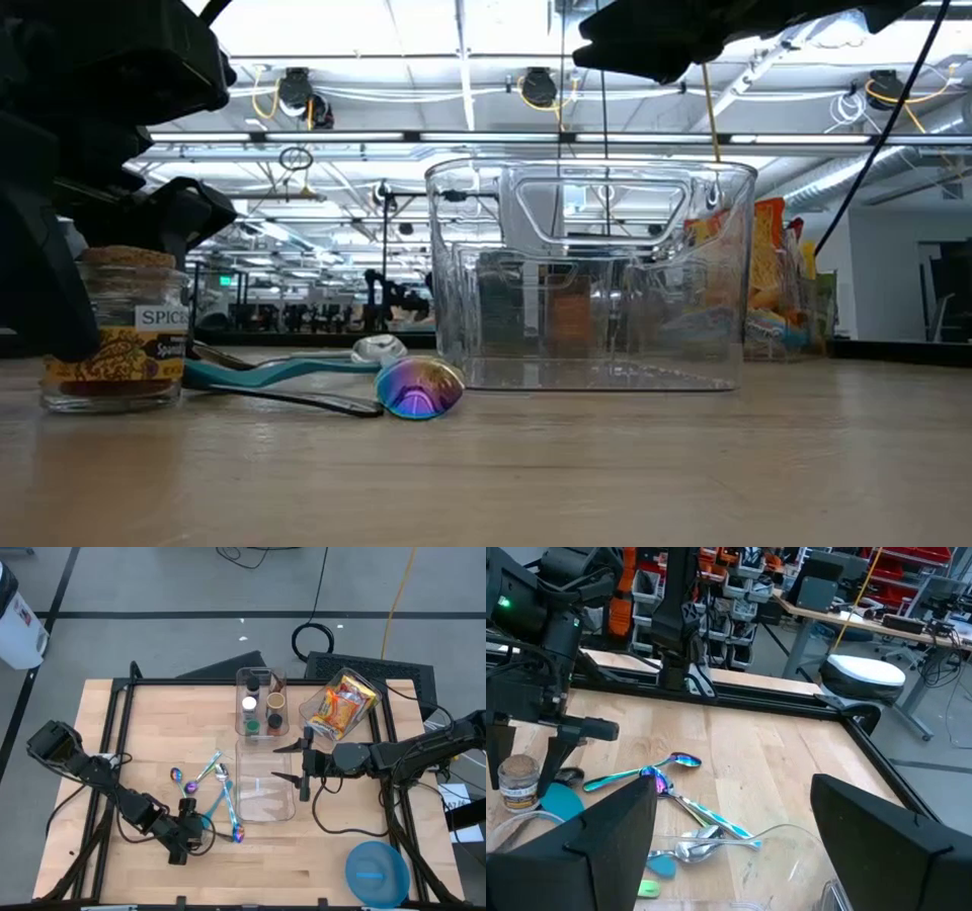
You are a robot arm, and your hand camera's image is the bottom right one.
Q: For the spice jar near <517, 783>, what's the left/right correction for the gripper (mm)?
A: Should be 203 millimetres to the left.
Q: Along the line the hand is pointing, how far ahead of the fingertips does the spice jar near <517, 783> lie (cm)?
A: Something like 20 centimetres.
